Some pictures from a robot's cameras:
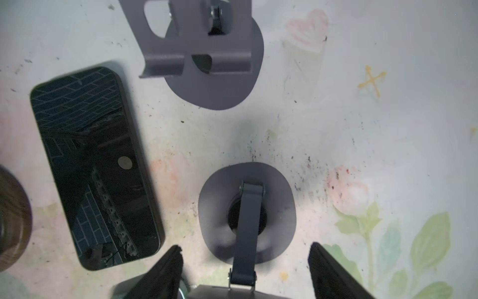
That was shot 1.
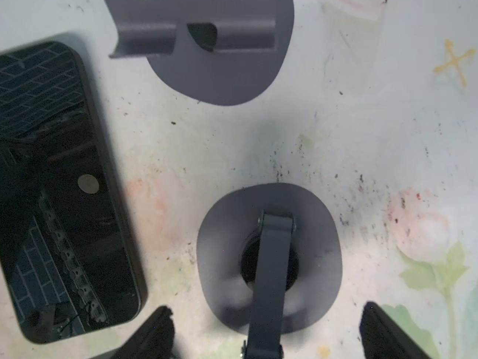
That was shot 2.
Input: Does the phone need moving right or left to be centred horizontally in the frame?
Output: right
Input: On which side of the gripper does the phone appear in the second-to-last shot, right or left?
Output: left
